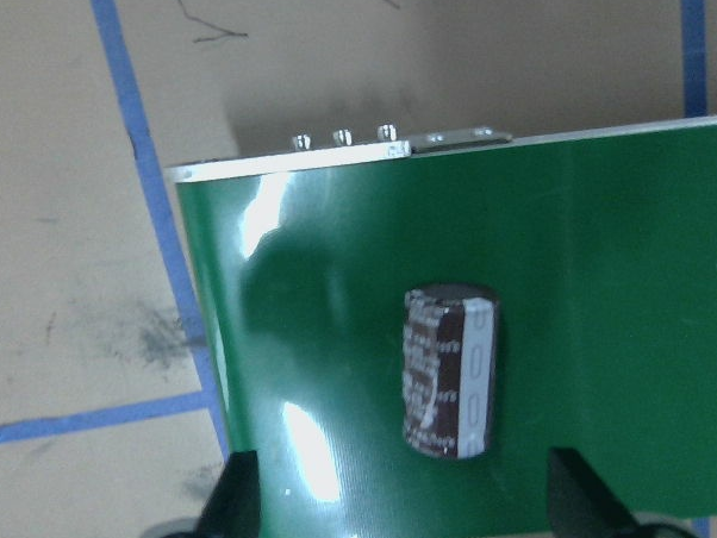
<question>Who's farther from the camera here, point column 154, row 299 or the capacitor seen at column 449, row 371?</question>
<answer>point column 154, row 299</answer>
<question>Estimate how far the capacitor seen at column 449, row 371 lies from point column 299, row 471 in the physical scene. Report lengths in mm. Number only.</question>
<answer>73</answer>
<question>What's the z-distance of point column 206, row 204 from the camera? Report lengths in mm. Number only.</question>
<answer>184</answer>
<question>Compare point column 197, row 10 with point column 50, row 345: which one is closer to the camera?</question>
<answer>point column 197, row 10</answer>
<question>I want the one farther from the camera, point column 99, row 216 or point column 299, row 471.</question>
<answer>point column 99, row 216</answer>
<question>What depth would a depth sensor at the camera report for point column 26, row 70? Report lengths in mm. Number only.</question>
<answer>240</answer>
<question>Give an estimate of the distance between point column 99, row 216 and point column 154, row 299. Report lengths in mm. Number only.</question>
<answer>46</answer>
